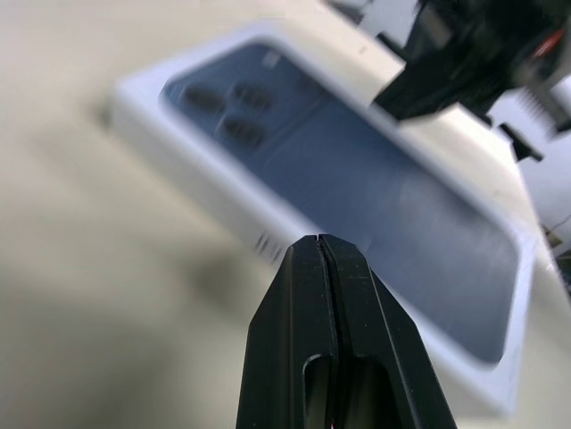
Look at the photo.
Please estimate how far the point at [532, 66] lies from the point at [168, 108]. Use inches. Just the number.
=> 6.7
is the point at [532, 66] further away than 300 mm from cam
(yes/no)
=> No.
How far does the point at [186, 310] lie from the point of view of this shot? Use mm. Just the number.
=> 110
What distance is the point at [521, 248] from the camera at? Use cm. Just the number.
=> 16.7
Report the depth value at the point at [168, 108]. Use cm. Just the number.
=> 12.6
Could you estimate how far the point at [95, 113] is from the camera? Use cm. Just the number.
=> 14.4
